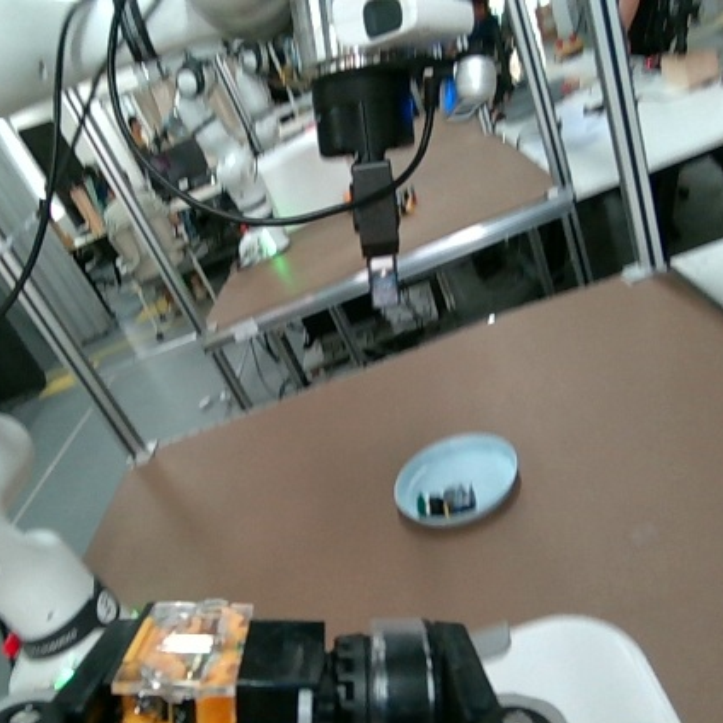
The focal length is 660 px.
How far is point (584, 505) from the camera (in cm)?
83.8
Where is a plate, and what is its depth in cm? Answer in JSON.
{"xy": [481, 461], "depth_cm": 97.6}
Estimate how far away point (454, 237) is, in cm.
192.0
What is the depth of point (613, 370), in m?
1.053
